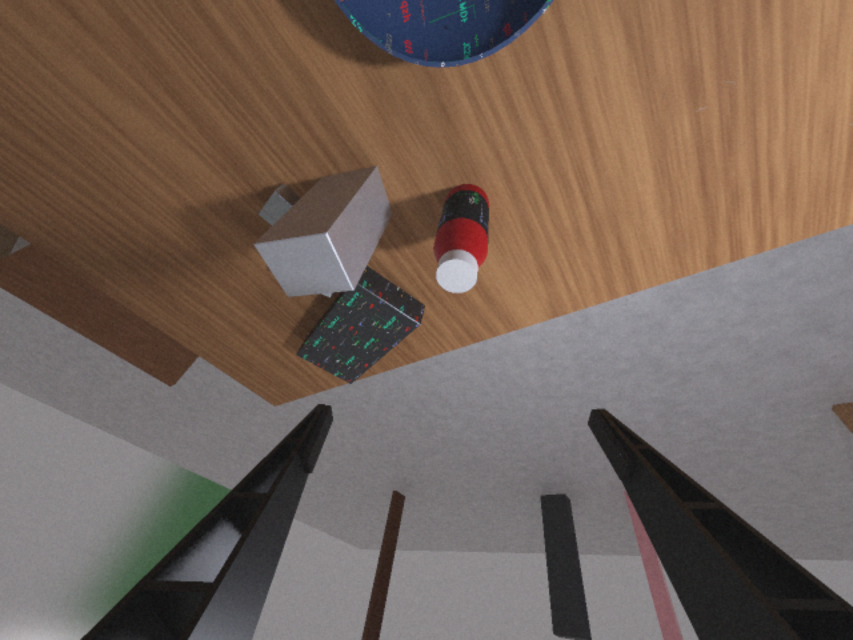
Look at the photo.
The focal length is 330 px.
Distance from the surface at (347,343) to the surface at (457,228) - 25.5 centimeters
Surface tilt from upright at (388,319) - 90°
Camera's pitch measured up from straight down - 44°
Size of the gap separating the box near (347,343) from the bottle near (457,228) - 11.1 centimeters
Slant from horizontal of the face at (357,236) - 90°
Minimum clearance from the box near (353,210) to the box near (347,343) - 5.4 centimeters
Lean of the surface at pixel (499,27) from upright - 33°
